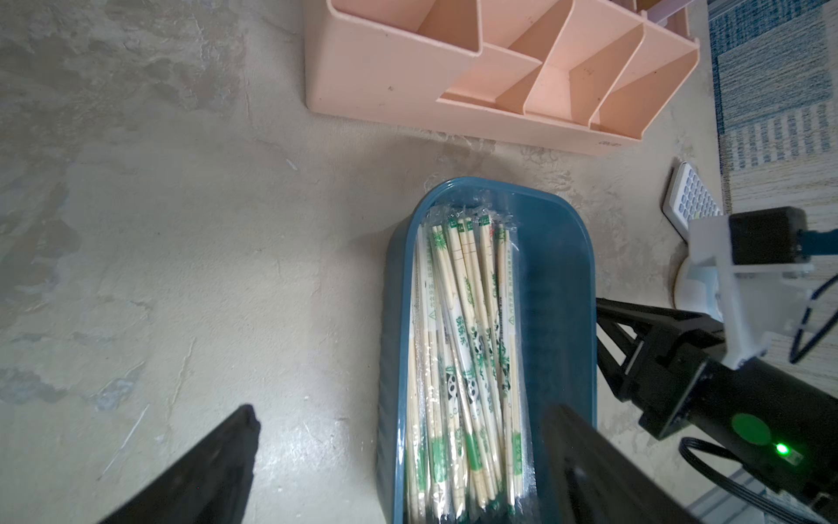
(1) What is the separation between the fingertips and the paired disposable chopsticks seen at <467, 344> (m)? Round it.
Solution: 0.14 m
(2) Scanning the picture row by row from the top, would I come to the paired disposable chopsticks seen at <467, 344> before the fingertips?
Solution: yes
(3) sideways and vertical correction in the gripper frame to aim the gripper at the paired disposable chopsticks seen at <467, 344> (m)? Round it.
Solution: right by 0.05 m and down by 0.07 m
